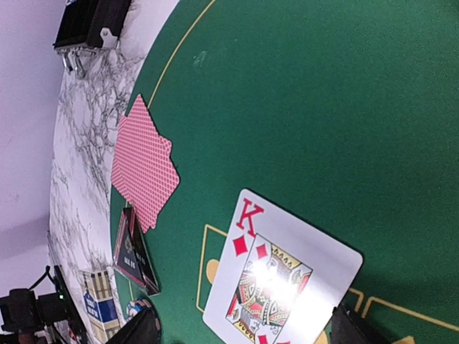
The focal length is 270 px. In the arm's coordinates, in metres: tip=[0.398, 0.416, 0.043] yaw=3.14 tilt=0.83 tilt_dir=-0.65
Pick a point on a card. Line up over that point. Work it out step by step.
Card: at (284, 275)
Where the gripper would land: (282, 302)
Error right in the image ≈ 0.000 m
Error up in the image ≈ 0.014 m
Image right, in the arm's axes = (cos(yaw), sin(yaw)) = (cos(3.14), sin(3.14)) = (-1.000, 0.002)
Image up, in the arm's axes = (-sin(yaw), cos(yaw)) = (-0.002, -1.000)
Move = error right × image right + error up × image up = 0.000 × (-1.000, 0.002) + 0.014 × (-0.002, -1.000) = (0.000, -0.014) m
Goal = tip + move = (0.398, 0.416) + (0.000, -0.014) = (0.398, 0.402) m
Distance to move = √(0.000² + (-0.014)²) = 0.014 m
Lined up to begin with (within 0.02 m)? 0.014 < 0.02, so yes
